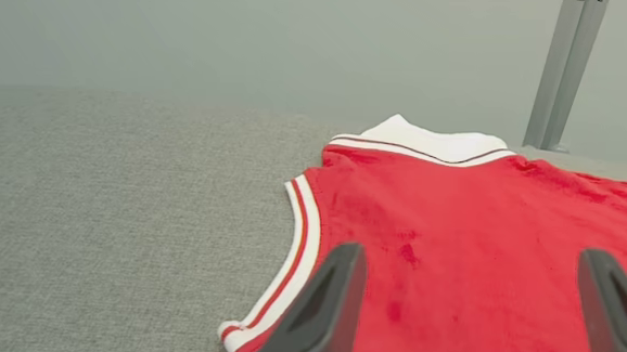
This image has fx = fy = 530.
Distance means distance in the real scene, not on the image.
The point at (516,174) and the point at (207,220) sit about 22.6 cm from each other.
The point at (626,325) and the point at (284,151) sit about 35.0 cm from each other.
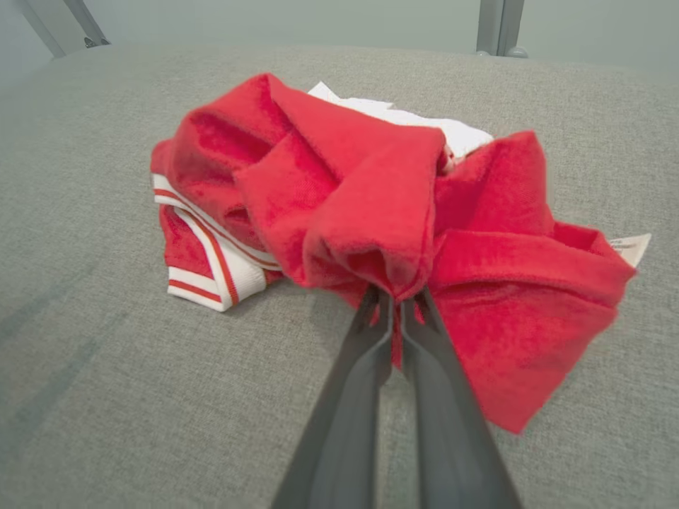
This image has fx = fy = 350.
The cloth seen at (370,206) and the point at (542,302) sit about 6.4 cm from each other.
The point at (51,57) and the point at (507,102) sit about 105.1 cm from each other.
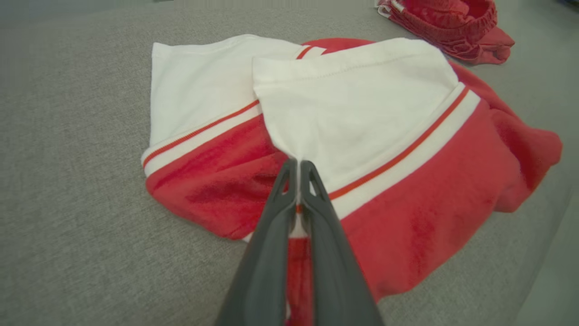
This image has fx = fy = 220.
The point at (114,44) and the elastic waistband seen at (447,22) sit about 34.3 cm from each other.
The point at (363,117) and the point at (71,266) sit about 16.5 cm from each other.
